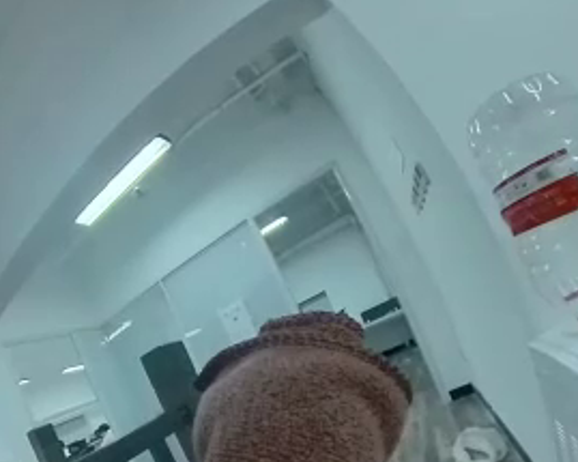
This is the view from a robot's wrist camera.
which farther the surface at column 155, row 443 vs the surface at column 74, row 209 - The surface at column 74, row 209
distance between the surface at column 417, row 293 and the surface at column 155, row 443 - 2.350 m
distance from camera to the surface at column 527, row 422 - 1.026 m
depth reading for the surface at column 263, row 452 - 0.057 m
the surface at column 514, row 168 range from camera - 0.555 m
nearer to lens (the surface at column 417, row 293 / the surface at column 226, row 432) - The surface at column 226, row 432
